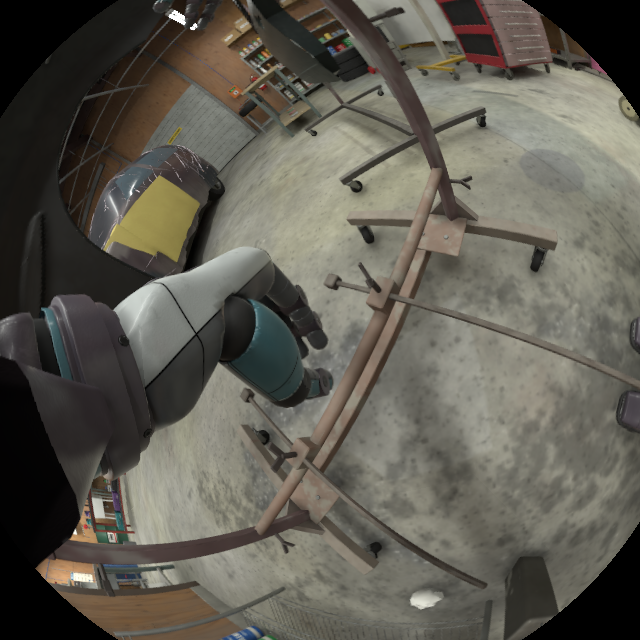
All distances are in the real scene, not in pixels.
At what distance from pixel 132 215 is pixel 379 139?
195.2cm

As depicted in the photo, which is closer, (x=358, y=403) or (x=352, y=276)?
(x=358, y=403)

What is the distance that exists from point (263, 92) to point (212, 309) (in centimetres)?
576.5

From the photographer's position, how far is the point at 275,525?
368 mm

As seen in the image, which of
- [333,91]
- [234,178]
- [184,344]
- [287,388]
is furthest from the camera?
[234,178]

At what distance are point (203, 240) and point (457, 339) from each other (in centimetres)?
277.5

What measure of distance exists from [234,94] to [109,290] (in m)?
5.416

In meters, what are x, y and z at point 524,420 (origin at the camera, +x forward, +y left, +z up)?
(0.357, -0.499, -0.245)

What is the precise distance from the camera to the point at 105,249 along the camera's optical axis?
107.0 cm

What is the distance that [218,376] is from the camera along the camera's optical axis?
3.824ft

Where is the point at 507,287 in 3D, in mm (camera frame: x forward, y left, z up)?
(485, -528, 91)

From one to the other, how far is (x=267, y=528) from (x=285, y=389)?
1.528 ft

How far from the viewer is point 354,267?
0.846 meters

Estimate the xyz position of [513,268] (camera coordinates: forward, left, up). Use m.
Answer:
(0.483, -0.563, 0.150)

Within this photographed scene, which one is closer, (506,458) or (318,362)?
(506,458)

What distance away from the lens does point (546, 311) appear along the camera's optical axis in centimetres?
39.4

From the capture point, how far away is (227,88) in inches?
106.61

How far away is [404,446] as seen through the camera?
1.722 feet

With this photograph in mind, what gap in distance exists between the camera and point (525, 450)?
12.80 inches

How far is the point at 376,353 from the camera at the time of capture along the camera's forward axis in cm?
53.4

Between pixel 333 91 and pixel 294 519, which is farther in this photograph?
pixel 333 91

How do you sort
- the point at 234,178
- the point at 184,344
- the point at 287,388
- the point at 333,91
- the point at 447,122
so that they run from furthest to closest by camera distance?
the point at 234,178, the point at 333,91, the point at 447,122, the point at 287,388, the point at 184,344

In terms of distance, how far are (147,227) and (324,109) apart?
8.096 feet
